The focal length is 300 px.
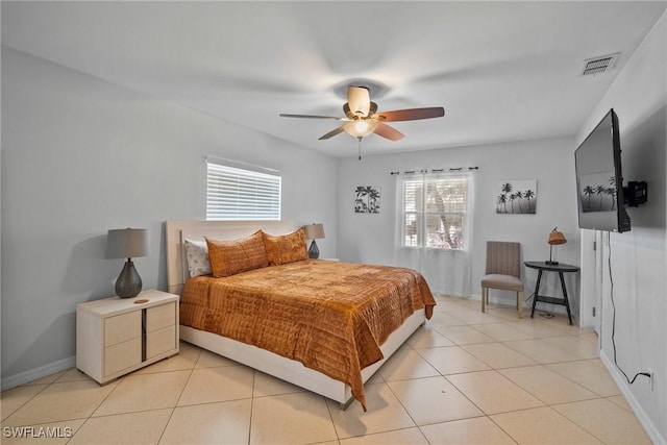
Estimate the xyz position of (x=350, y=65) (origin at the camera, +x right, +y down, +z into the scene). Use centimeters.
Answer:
(13, -122, 229)

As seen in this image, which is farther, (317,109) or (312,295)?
(317,109)

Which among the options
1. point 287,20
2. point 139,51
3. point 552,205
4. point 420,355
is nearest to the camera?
point 287,20

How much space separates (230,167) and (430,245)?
11.4ft

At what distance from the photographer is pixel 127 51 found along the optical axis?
7.16ft

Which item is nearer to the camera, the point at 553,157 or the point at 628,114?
the point at 628,114

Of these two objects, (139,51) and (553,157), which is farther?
(553,157)

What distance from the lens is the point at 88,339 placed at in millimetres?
2354

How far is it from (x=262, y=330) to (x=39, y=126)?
2.38 meters

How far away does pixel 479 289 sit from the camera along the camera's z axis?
4730 millimetres

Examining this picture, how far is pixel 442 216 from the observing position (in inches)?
197

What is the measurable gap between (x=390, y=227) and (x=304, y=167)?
1.92m

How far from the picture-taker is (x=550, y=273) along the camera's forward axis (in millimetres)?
4199

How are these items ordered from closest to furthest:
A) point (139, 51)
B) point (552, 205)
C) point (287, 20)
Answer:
point (287, 20) < point (139, 51) < point (552, 205)

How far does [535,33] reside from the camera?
6.23 feet

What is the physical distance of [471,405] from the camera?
6.82 feet

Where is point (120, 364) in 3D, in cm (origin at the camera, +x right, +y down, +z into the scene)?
(-169, 112, 234)

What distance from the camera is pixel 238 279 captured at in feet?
9.67

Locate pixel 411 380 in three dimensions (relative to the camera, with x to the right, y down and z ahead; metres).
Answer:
(0.63, 1.29, 2.41)

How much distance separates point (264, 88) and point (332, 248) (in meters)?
3.71

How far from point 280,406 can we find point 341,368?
1.71ft

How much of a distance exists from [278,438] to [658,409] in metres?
2.22

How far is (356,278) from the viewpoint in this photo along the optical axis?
9.99 ft
